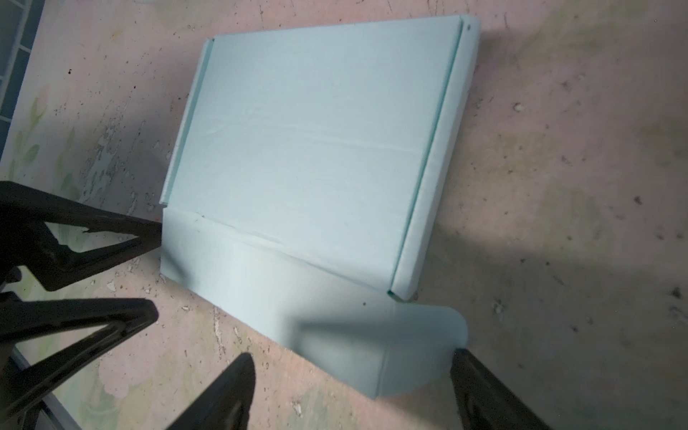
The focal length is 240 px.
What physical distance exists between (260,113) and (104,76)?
0.315m

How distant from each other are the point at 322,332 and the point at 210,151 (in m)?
0.110

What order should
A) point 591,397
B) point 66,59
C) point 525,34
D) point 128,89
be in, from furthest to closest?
point 66,59 > point 128,89 > point 525,34 > point 591,397

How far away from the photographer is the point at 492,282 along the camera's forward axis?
4.40 inches

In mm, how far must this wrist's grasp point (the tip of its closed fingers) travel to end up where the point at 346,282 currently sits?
29

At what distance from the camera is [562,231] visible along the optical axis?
104mm

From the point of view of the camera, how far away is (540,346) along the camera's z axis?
0.102 meters

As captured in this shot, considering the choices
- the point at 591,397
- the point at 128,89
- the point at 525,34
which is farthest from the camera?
the point at 128,89

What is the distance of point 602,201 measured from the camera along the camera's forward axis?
100mm

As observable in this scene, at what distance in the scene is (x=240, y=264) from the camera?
12.1cm

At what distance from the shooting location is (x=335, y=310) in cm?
9.8

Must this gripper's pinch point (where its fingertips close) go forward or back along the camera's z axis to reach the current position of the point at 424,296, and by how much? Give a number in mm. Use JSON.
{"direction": "forward", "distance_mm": 28}

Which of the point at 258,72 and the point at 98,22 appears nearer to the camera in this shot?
the point at 258,72

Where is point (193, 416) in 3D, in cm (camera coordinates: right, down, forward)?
(-4.2, 4.8, 6.5)

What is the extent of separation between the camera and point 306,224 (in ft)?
0.348

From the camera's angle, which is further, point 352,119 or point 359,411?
point 359,411

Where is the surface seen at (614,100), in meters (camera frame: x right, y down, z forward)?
(0.112, -0.050, 0.103)

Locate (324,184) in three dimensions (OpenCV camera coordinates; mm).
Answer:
(-11, -16, 105)

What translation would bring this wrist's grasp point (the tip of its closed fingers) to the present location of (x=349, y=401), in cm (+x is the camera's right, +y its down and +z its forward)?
(0.0, 3.8, 3.6)

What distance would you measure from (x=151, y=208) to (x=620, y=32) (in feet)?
1.069

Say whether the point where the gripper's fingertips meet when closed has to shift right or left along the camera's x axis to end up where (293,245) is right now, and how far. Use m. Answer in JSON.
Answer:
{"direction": "left", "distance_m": 0.024}

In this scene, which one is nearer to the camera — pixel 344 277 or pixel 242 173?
pixel 344 277

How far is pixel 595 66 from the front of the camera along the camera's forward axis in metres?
0.107

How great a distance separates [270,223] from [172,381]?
6.43 inches

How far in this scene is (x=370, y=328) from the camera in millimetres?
92

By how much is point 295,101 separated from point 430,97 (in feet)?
0.205

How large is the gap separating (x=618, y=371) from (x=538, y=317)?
2.9 cm
